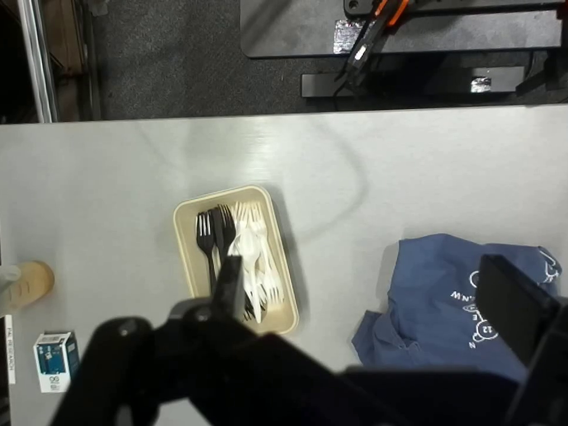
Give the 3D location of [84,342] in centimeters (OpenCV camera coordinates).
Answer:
(-34.6, 22.6, 74.6)

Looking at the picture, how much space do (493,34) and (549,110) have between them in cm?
13.1

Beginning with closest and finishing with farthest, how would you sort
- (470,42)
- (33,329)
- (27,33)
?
(470,42), (33,329), (27,33)

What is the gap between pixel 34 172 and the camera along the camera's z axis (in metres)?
0.732

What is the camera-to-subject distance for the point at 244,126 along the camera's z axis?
0.660 m

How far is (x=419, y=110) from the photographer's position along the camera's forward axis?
609 millimetres

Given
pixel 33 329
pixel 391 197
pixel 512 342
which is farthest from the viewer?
pixel 33 329

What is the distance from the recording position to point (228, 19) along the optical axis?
4.712 ft

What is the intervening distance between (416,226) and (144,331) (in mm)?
567

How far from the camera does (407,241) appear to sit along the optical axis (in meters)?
0.594

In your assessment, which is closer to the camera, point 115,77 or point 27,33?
point 27,33

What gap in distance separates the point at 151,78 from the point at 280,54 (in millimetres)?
1057

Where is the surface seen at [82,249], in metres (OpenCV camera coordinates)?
(-0.343, 0.063, 0.731)

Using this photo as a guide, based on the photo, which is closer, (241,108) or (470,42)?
(470,42)

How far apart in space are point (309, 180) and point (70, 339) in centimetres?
49.1

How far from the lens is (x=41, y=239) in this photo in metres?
0.742

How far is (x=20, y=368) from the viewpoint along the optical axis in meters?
0.761

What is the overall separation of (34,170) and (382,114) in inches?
22.85

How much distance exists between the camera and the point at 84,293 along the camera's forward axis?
0.736 metres

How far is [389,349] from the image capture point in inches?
24.19

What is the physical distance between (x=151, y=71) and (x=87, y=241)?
95.3 cm

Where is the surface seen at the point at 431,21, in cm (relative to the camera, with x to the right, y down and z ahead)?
(18.4, -24.0, 54.7)
